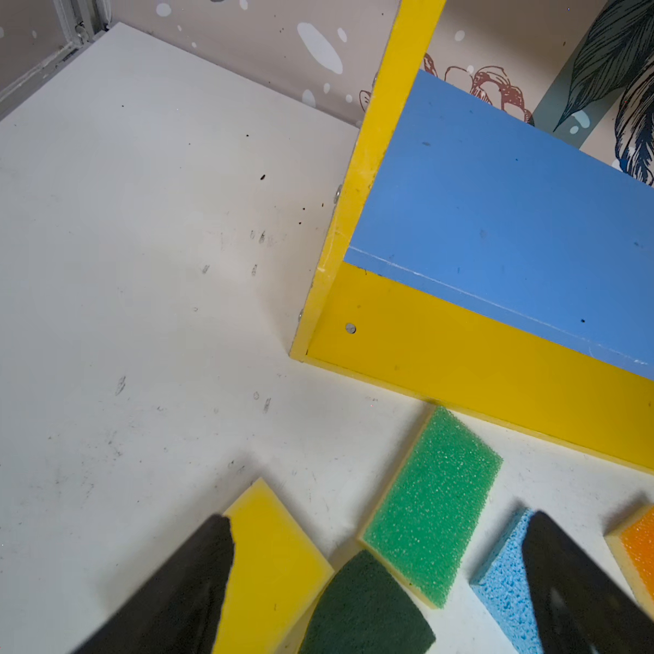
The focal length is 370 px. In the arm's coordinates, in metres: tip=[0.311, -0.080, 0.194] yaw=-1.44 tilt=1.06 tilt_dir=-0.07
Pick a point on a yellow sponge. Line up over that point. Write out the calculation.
Yellow sponge: at (281, 570)
Where the gripper would land: (284, 551)
Gap right in the image ≈ -0.001 m
Gap up in the image ≈ -0.009 m
Image right, in the arm's axes = (cos(yaw), sin(yaw)) = (cos(-1.44), sin(-1.44)) = (0.130, -0.991)
Image up, in the arm's axes = (-sin(yaw), cos(yaw)) = (0.991, 0.130)
Move = gap right * image right + gap up * image up = -0.001 * (0.130, -0.991) + (-0.009) * (0.991, 0.130) = (-0.009, 0.000) m
New position = tip + move = (0.311, -0.080) + (-0.009, 0.000) = (0.302, -0.080) m
Distance to move = sqrt((-0.009)^2 + 0.000^2) = 0.009 m
Lined up before moving (within 0.02 m)? 0.009 < 0.02, so yes
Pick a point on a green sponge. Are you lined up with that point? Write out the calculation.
Green sponge: at (419, 530)
Where the gripper would land: (284, 551)
Gap right in the image ≈ 0.092 m
Gap up in the image ≈ 0.013 m
Image right, in the arm's axes = (cos(yaw), sin(yaw)) = (cos(-1.44), sin(-1.44)) = (0.130, -0.991)
Image up, in the arm's axes = (-sin(yaw), cos(yaw)) = (0.991, 0.130)
Move = gap right * image right + gap up * image up = 0.092 * (0.130, -0.991) + 0.013 * (0.991, 0.130) = (0.025, -0.089) m
New position = tip + move = (0.311, -0.080) + (0.025, -0.089) = (0.336, -0.169) m
Distance to move = sqrt(0.025^2 + (-0.089)^2) = 0.092 m
Lined up (within 0.02 m)? 0.092 >= 0.02, so no
